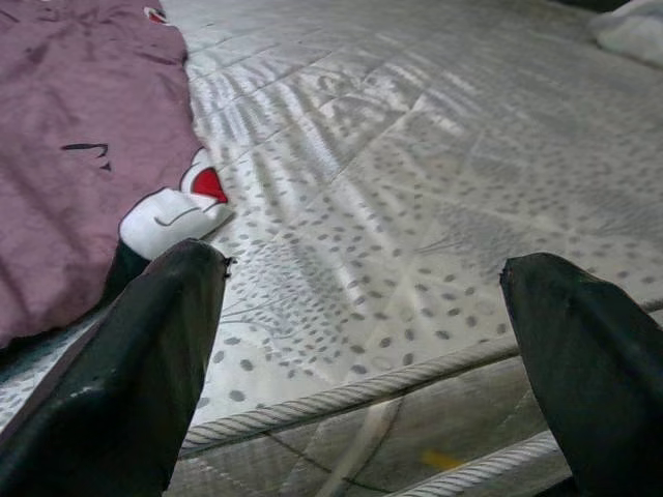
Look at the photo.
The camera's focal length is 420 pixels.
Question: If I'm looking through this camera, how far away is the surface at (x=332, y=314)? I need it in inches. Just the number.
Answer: 10.4

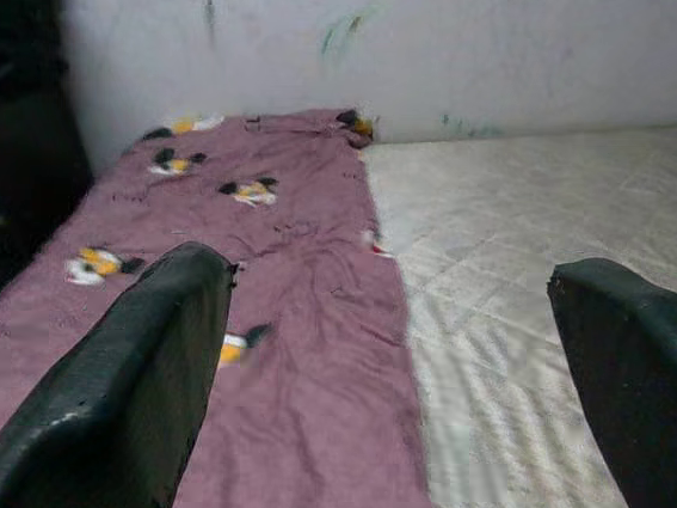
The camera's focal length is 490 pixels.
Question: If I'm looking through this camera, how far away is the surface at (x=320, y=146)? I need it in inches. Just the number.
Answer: 48.0

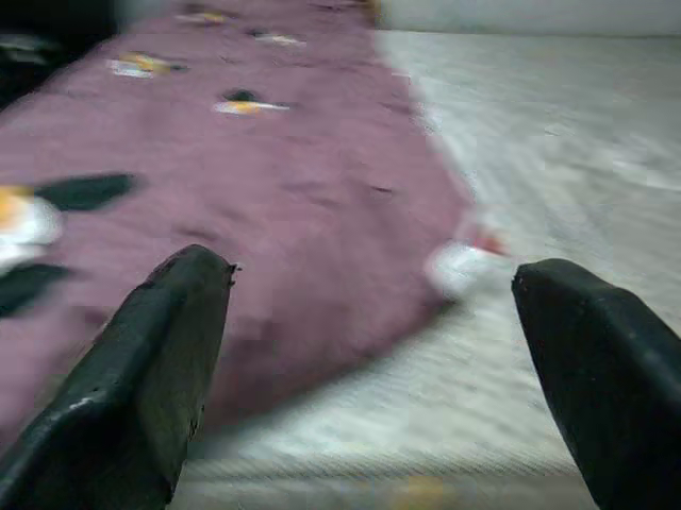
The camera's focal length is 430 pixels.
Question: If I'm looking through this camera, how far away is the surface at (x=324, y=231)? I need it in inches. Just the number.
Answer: 12.5

